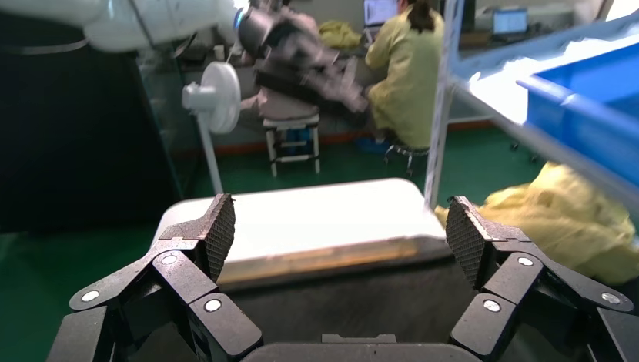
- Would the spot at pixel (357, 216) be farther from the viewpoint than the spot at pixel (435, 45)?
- no
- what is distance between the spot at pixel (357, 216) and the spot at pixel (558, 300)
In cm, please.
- approx. 64 centimetres
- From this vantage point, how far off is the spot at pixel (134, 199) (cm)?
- approx. 190 centimetres
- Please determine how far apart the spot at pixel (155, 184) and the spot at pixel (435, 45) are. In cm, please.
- approx. 185 centimetres
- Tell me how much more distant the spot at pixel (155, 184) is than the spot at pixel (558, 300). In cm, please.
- approx. 178 centimetres
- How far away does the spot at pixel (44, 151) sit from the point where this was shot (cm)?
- approx. 167 centimetres
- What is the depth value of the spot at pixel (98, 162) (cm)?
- approx. 175 centimetres
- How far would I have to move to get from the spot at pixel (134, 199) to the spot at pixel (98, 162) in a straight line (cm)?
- approx. 27 centimetres
